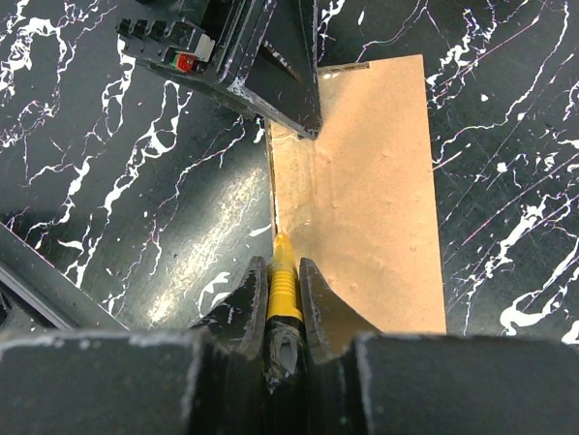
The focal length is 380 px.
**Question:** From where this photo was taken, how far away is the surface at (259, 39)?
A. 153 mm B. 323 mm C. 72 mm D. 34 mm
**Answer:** A

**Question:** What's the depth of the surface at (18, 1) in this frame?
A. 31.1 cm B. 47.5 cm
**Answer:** A

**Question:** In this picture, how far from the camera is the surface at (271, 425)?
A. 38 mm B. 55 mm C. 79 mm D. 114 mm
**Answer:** C

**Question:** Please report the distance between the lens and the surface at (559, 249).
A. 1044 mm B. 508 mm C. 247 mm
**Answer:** C

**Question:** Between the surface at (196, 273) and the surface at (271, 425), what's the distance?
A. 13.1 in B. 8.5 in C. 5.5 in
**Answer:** B

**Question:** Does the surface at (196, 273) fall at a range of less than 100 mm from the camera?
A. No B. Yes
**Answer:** A

